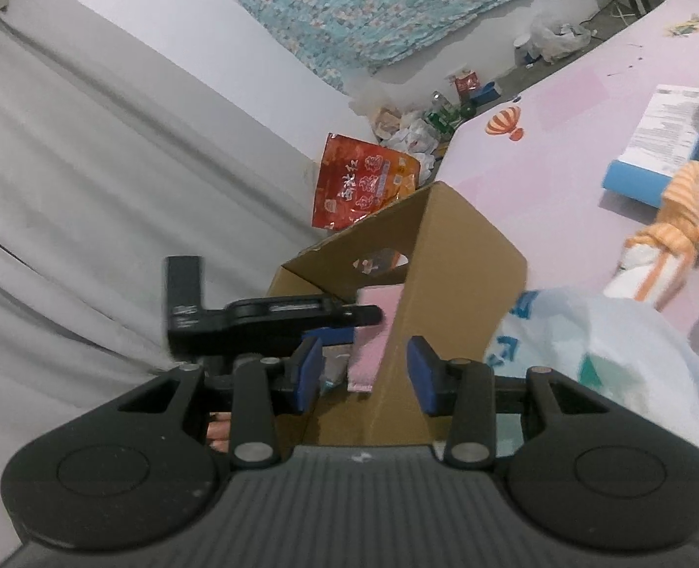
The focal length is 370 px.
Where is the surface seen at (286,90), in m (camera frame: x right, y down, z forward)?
(-0.305, -0.899, 1.535)

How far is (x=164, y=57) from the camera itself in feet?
3.887

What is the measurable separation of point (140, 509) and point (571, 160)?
36.4 centimetres

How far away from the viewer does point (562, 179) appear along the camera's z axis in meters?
0.281

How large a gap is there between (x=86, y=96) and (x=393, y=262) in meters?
1.713

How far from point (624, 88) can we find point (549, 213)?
165mm

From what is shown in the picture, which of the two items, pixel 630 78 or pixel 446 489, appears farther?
pixel 630 78

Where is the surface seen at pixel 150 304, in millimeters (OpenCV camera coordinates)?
(-785, 87, 1301)

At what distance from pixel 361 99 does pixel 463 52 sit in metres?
0.591

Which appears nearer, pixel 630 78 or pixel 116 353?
pixel 630 78

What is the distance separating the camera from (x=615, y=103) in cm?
25.2

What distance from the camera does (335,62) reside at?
1.612m

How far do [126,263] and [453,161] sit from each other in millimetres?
1308

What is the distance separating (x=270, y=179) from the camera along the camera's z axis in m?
1.616

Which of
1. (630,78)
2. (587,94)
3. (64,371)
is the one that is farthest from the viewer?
(64,371)

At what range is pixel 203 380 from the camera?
0.088 metres

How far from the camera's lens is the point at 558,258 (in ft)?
0.822

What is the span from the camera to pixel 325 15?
1.407m

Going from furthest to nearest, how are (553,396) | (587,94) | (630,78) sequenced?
(587,94) → (630,78) → (553,396)

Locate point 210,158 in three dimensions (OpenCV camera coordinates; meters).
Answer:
(-0.629, -0.553, 1.500)

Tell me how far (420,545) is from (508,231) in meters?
0.316

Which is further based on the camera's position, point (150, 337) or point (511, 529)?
point (150, 337)

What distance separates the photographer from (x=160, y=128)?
4.569ft
